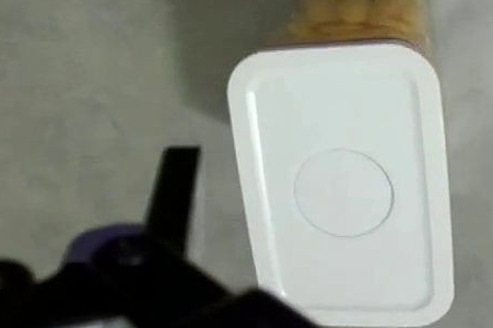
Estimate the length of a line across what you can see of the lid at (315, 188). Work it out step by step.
Actual span ~ 10.6 cm
Opposite edges: (243, 194), (447, 179)
Span in the image = sqrt((447 - 243)**2 + (194 - 179)**2) = 205 px
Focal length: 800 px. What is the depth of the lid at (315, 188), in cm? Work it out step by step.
Distance from the camera = focal length * actual span / span in the image = 800 * 10.6 / 205 = 41.4 cm
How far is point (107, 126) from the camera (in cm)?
61.8
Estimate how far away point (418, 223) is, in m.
0.411
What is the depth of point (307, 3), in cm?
52.4
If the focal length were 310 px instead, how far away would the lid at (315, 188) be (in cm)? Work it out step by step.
Distance from the camera = focal length * actual span / span in the image = 310 * 10.6 / 205 = 16.0 cm
